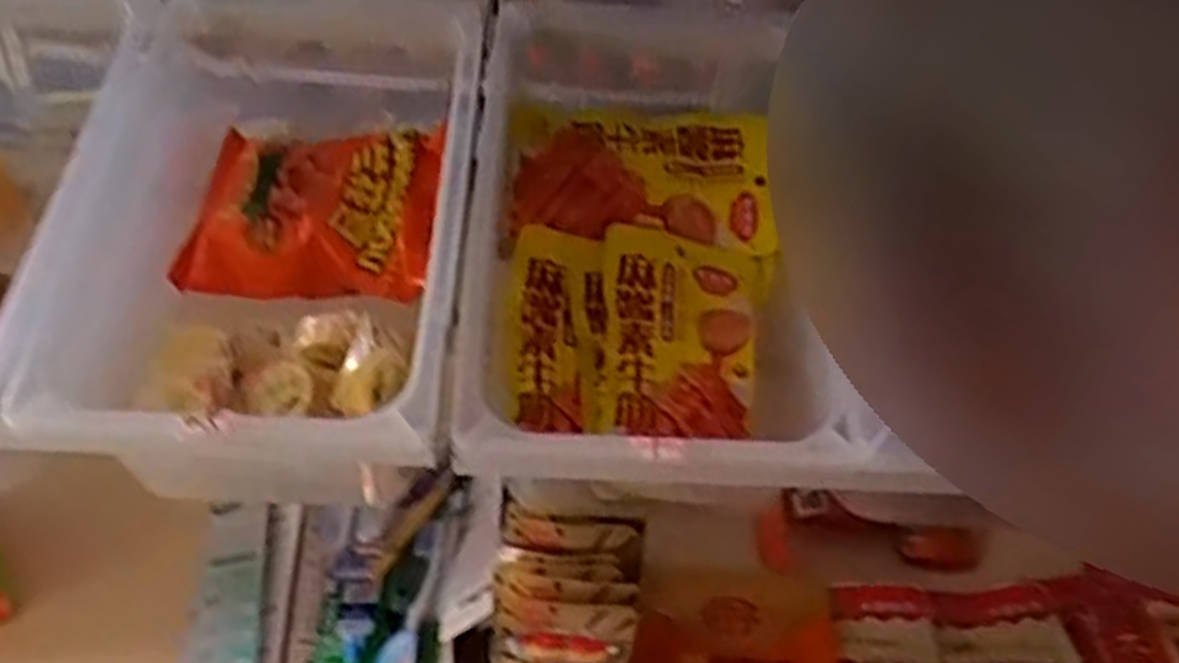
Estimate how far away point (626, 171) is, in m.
0.66
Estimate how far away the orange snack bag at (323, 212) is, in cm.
67.9
